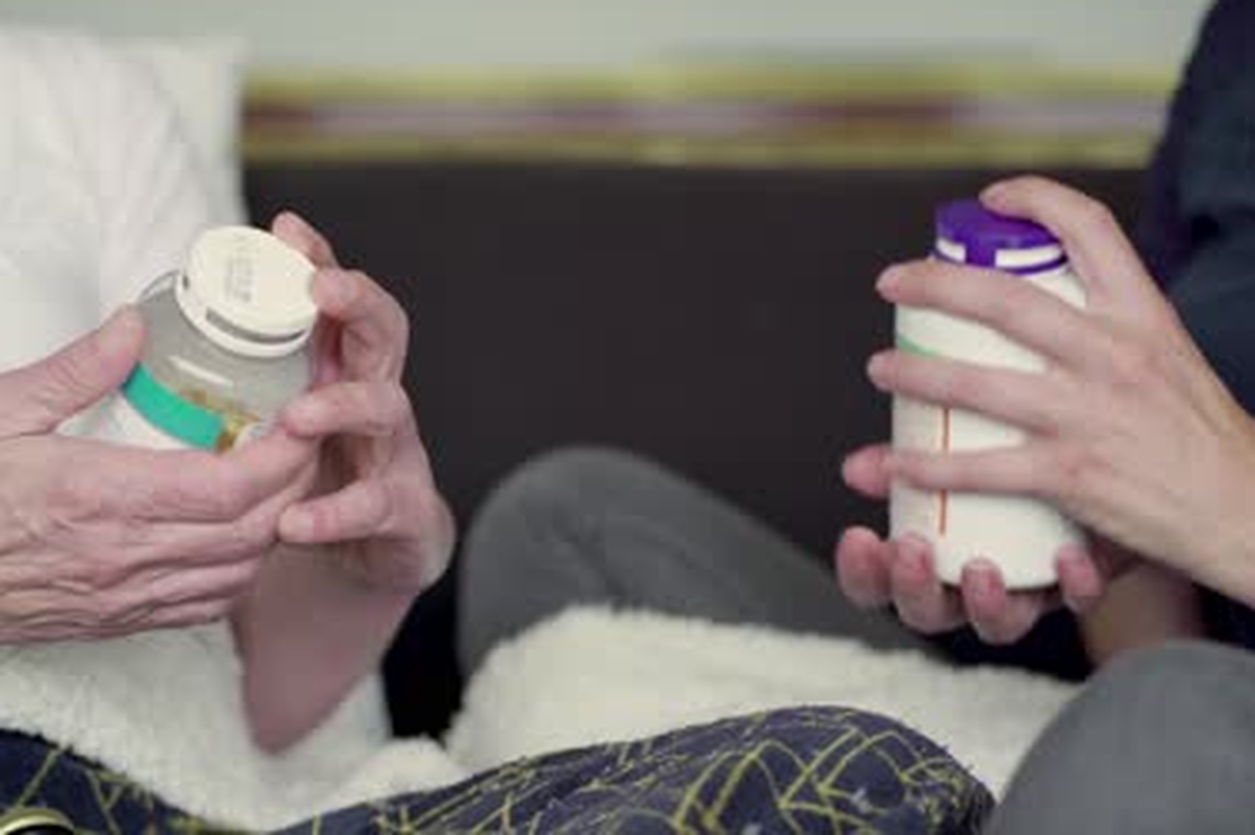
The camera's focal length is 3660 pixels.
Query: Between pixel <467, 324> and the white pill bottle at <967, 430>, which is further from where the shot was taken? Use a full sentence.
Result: Out of the white pill bottle at <967, 430> and pixel <467, 324>, the one further from the camera is pixel <467, 324>.
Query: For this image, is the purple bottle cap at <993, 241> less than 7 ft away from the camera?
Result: Yep
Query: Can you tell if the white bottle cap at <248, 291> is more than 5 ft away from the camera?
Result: Nope
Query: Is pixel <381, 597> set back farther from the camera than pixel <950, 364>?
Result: Yep
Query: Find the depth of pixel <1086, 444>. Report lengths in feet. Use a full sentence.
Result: The camera sees pixel <1086, 444> at a depth of 4 ft.
